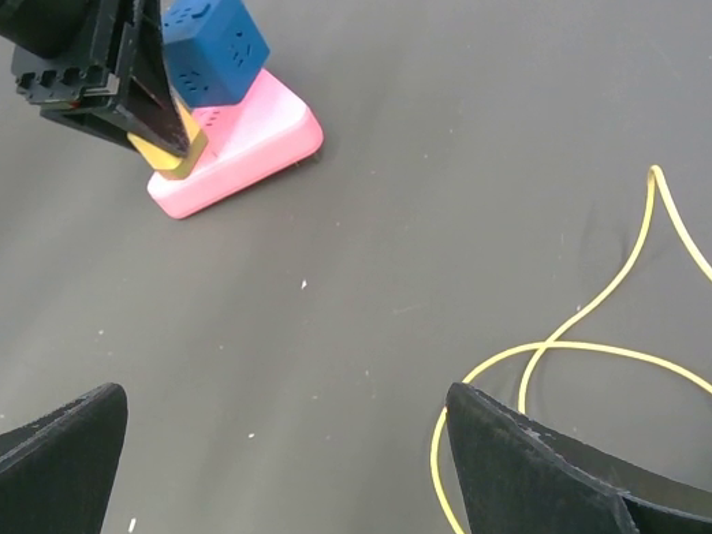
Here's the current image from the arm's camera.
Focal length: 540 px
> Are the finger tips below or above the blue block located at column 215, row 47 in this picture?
below
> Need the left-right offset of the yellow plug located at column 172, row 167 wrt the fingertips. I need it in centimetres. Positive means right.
-8.6
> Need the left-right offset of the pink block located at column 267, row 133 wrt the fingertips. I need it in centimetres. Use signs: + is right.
-1.9
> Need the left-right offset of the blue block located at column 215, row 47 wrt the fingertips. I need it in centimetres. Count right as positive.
-5.4
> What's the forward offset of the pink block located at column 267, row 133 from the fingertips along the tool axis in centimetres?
27.5
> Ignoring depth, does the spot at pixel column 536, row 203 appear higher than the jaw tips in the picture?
yes
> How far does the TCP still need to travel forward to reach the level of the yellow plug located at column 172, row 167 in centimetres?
25.1
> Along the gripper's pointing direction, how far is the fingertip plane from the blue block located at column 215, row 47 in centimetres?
30.9
